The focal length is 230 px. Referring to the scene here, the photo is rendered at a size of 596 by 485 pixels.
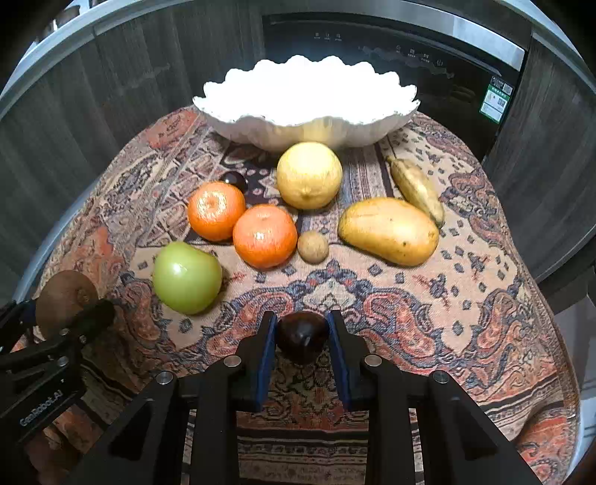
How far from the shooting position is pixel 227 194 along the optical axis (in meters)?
0.164

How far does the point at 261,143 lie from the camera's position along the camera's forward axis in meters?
0.198

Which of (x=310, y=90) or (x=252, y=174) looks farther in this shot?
(x=310, y=90)

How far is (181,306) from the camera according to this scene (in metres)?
0.129

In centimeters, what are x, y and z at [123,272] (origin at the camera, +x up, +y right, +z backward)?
(-1.4, -16.5, -16.7)

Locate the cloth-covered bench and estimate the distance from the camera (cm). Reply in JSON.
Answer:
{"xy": [466, 316], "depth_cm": 13.9}

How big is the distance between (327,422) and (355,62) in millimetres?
573

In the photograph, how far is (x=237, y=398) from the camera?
0.202 ft

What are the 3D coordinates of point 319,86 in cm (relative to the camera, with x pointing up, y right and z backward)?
(29.0, 3.1, -31.3)

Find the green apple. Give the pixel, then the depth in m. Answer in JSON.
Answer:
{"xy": [186, 278], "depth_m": 0.126}

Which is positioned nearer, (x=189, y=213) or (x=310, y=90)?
(x=189, y=213)

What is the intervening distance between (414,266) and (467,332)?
2.76 inches

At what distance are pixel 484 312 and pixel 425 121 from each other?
1.038 feet

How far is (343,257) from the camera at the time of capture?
17.1 centimetres

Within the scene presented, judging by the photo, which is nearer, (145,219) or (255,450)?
(255,450)

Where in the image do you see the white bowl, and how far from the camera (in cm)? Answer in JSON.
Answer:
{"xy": [305, 126], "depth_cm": 16.8}

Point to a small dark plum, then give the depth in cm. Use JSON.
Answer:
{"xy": [301, 335], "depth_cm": 10.2}

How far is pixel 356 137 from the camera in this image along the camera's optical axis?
7.54 inches

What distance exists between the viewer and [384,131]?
189 millimetres

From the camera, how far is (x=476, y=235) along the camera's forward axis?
0.578 ft

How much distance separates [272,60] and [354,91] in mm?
340
